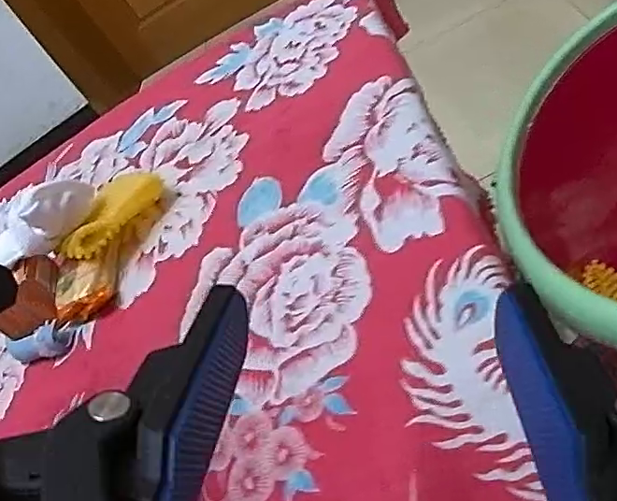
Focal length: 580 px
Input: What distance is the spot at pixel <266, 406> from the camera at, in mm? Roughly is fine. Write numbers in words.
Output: Two hundred fifty-three millimetres.
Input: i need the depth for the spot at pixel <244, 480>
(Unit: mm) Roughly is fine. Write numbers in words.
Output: Two hundred thirty-six millimetres.
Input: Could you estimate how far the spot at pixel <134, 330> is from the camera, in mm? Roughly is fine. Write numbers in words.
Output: Three hundred thirty millimetres.
